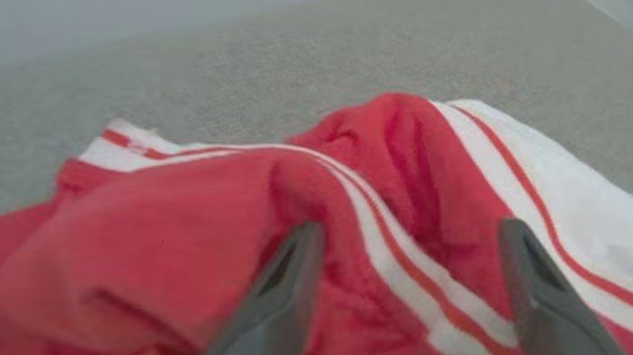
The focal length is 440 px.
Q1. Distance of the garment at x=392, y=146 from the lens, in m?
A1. 0.151 meters.

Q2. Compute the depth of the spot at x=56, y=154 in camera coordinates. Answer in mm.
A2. 214 millimeters.

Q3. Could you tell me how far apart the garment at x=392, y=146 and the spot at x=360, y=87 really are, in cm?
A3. 12.5 centimeters.

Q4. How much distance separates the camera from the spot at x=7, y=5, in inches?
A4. 13.3 inches.

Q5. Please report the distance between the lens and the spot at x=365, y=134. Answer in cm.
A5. 15.3 centimeters.

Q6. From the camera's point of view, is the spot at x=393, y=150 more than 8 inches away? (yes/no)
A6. No.

